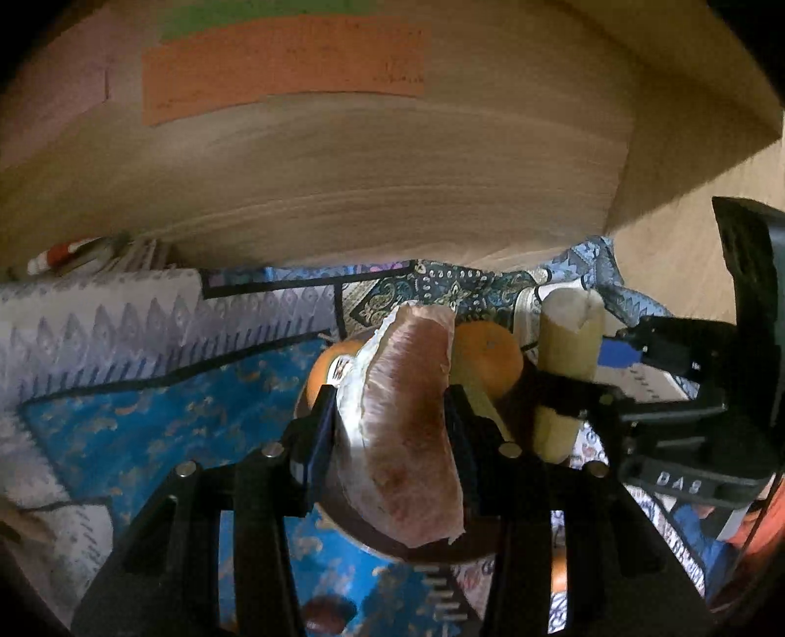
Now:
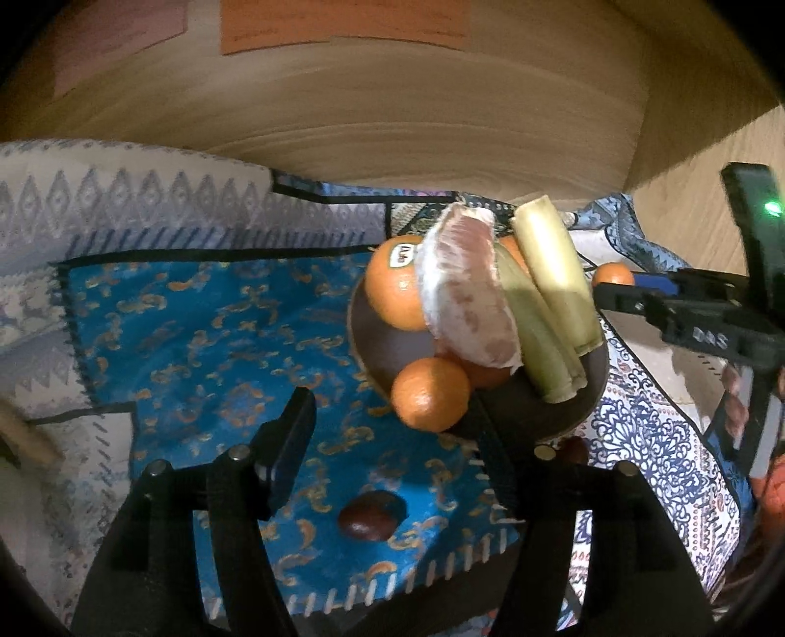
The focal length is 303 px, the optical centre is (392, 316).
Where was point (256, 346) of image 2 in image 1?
[210, 449]
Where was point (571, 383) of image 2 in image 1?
hidden
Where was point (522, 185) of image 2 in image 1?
[491, 242]
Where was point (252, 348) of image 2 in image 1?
[206, 451]
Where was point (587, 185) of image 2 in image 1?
[563, 232]
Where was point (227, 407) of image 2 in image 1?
hidden
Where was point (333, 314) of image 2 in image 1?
[283, 413]
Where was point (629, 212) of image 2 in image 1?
[608, 256]
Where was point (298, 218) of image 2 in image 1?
[238, 316]
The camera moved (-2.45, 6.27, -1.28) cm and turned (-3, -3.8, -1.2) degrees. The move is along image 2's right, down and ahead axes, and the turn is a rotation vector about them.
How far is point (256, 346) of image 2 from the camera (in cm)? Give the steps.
Same point in image 1: (210, 449)
Lens distortion: too large to triangulate
Depth ~ 19.3 cm
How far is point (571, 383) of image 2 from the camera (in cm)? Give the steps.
Same point in image 1: hidden, so can't triangulate
Depth ~ 14.7 cm
